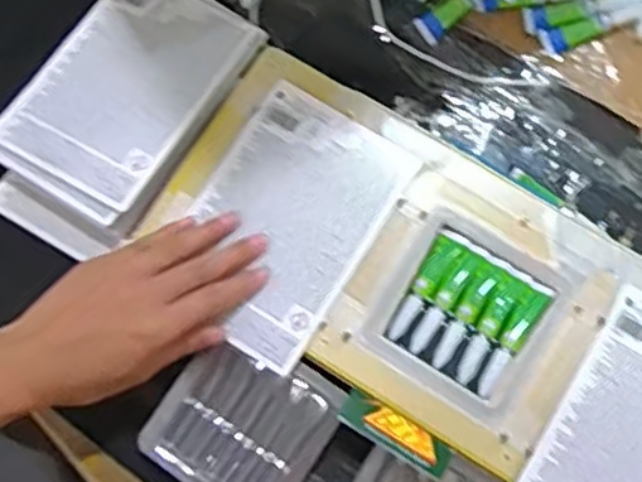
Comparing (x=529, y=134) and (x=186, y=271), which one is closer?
(x=186, y=271)

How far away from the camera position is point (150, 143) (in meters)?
0.562

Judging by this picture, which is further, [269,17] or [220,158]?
[269,17]

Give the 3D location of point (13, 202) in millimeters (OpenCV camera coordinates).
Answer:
(-218, -28, 586)

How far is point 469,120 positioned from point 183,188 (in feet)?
0.692

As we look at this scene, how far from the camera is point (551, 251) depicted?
1.745 feet

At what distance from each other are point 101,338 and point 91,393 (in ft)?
0.124

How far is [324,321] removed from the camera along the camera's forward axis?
527mm

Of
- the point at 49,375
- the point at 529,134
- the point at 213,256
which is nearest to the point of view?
the point at 49,375

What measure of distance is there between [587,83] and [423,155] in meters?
0.144

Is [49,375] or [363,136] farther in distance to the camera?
[363,136]

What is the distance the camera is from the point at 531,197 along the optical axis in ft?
1.782

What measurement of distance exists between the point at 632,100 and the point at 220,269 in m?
0.319

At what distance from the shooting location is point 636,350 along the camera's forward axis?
1.667 feet

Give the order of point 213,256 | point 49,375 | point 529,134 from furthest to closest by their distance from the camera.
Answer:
point 529,134 → point 213,256 → point 49,375

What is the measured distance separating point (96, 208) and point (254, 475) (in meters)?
0.205

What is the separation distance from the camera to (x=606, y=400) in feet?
1.657

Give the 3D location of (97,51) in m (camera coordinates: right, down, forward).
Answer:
(-0.160, -0.137, 0.588)

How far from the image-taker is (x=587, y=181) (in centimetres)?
57.2

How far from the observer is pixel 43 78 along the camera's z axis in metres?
0.581

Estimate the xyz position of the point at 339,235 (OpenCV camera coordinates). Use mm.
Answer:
(13, -4, 538)

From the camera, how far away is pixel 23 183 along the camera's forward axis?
583mm
